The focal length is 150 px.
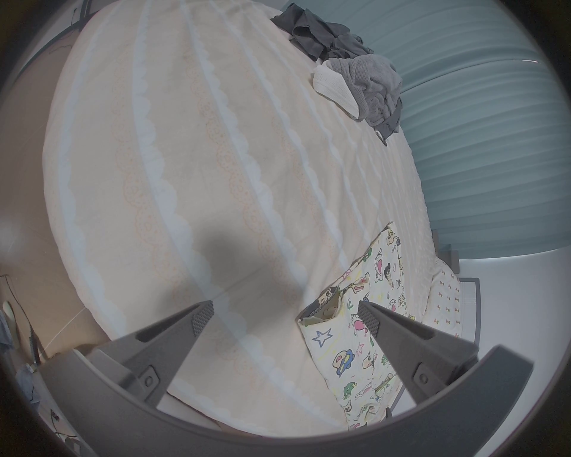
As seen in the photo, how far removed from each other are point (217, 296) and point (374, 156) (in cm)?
41.9

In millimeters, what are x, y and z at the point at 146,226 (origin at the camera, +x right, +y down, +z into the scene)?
(-95, -2, 85)

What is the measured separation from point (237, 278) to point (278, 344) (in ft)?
0.273

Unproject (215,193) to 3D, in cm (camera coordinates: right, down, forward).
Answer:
(-5.5, -2.8, 11.5)

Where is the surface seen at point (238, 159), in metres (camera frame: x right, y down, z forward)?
(-0.041, -0.063, 0.130)

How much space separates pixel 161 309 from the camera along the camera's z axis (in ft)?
0.274

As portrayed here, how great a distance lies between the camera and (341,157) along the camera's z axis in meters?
0.229

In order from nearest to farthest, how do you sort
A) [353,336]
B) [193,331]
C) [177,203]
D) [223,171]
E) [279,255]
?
[193,331] → [177,203] → [223,171] → [279,255] → [353,336]

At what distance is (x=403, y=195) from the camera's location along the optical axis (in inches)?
17.60

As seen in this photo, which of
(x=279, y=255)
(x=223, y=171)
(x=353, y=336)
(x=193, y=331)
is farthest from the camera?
(x=353, y=336)

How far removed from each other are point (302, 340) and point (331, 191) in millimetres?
188

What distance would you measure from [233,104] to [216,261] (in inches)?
6.17

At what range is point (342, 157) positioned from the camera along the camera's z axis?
231 mm

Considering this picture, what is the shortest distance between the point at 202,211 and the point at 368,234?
25.6 cm

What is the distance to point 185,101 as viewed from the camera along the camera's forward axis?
0.330 feet

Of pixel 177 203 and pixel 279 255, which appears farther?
pixel 279 255

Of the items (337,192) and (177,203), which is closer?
(177,203)

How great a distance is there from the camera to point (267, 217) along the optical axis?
5.57 inches

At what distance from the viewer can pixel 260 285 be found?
0.426 ft

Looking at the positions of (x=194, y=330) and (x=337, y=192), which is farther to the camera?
(x=337, y=192)

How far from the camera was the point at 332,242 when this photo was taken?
0.191 metres

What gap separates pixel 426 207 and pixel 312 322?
1.279 metres

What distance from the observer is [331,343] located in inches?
5.75
